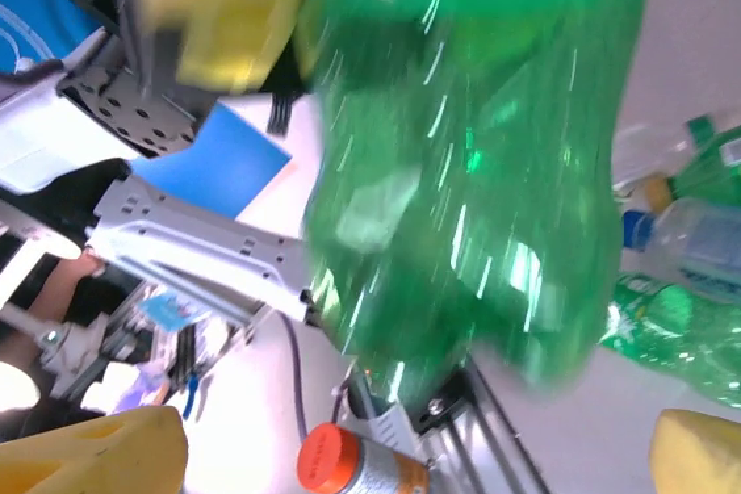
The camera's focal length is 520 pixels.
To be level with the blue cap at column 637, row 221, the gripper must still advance 0.30 meters.
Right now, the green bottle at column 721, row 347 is 0.29 meters from the gripper tips.
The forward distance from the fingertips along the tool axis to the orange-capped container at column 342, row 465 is 0.20 meters.
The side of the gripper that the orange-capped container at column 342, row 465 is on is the left.
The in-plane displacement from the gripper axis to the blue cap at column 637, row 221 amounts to 0.17 meters to the right and 0.09 meters down.
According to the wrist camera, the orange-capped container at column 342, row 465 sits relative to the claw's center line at 0.25 meters down.
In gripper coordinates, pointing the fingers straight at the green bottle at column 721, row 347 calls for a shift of 0.18 meters to the right and 0.12 meters down.
